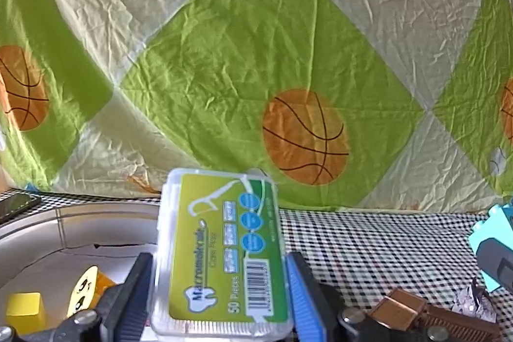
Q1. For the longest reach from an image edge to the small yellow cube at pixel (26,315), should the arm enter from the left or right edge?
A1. Right.

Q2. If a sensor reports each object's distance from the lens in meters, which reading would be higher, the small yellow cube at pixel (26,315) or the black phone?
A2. The black phone.

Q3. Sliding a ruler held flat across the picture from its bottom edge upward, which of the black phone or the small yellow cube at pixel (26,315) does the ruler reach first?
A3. The small yellow cube.

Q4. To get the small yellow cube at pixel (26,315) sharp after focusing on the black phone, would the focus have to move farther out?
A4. No.

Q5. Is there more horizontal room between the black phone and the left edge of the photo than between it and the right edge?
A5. No.

